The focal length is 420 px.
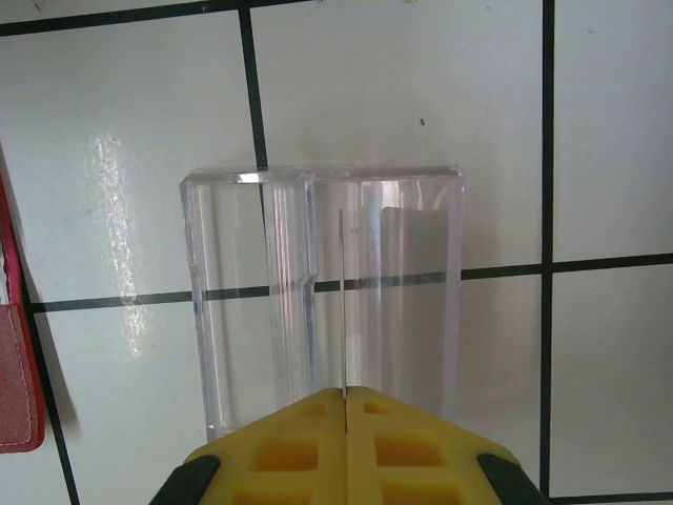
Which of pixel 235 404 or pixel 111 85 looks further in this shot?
pixel 235 404

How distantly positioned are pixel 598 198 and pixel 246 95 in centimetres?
12.9

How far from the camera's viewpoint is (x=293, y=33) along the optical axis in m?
0.139

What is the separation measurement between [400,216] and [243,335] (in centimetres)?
7.5

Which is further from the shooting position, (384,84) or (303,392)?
(303,392)

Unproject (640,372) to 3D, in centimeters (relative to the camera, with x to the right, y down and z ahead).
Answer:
(11.7, 4.5, 15.8)

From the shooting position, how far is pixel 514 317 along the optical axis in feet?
0.511

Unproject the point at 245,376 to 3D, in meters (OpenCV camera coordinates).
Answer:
(-0.036, 0.047, 0.164)

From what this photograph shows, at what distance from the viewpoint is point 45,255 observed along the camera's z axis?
0.158m

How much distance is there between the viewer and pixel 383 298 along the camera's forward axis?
6.14 inches

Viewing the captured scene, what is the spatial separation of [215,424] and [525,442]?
126 mm

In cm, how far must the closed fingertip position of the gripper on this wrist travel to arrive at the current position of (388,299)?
6.8

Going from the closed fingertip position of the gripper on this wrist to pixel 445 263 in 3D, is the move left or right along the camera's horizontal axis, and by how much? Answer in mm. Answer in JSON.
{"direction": "right", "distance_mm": 38}

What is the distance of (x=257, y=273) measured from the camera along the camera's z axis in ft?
0.510

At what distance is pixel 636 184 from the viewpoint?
144 millimetres

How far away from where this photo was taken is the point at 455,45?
0.138m

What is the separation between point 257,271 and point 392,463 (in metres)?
0.097

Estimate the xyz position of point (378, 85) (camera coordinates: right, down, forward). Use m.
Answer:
(0.014, -0.058, 0.141)

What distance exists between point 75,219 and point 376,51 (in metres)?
0.126

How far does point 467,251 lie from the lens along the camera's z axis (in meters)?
0.151

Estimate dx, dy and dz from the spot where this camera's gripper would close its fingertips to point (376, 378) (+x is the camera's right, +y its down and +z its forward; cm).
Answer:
(1.4, 1.3, 6.9)

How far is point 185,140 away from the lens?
0.484ft

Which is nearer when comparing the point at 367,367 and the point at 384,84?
the point at 384,84

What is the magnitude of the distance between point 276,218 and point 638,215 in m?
0.130

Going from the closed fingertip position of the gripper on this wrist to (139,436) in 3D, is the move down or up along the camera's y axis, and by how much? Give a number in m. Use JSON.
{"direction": "down", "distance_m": 0.040}
